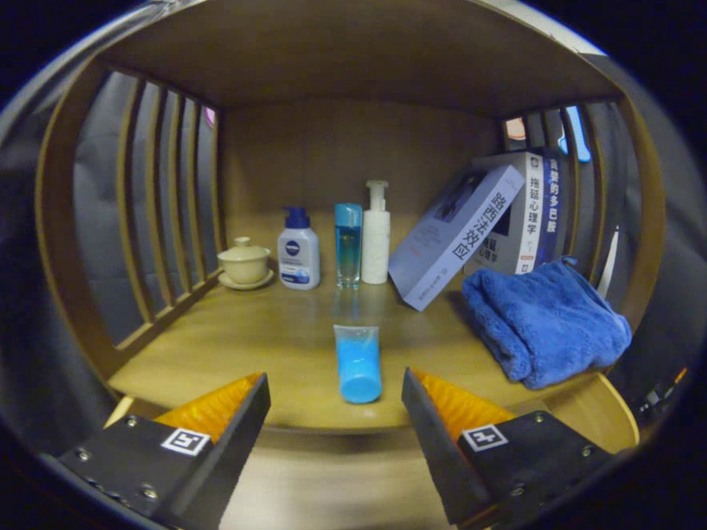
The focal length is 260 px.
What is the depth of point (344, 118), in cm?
40.5
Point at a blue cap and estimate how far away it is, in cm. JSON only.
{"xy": [349, 211], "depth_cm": 39.1}
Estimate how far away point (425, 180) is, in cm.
44.2
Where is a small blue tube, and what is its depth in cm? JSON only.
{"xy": [363, 351], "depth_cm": 20.0}
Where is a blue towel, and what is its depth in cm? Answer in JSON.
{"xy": [555, 333], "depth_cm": 16.6}
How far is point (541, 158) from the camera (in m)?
0.253
